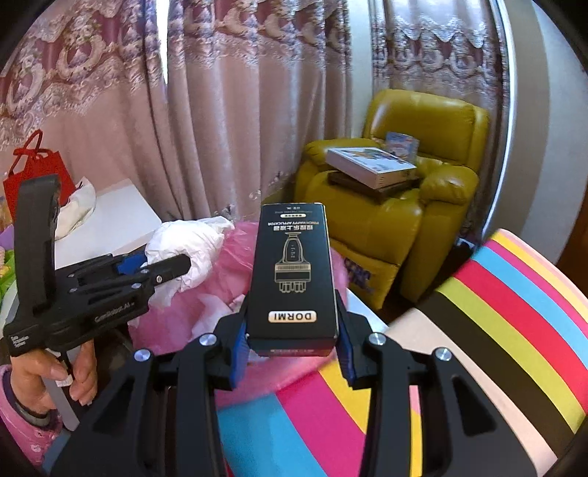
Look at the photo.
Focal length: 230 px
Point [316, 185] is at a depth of 107.9 cm.
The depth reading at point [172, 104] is 62.9 cm.
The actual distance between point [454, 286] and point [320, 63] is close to 133.5 cm.
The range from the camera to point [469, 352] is 16.0 cm.
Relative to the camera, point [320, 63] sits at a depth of 100.9 cm.
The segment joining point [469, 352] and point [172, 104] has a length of 99.3 cm.
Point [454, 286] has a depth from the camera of 23.7 cm.
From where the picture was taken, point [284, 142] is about 119.7 cm away.
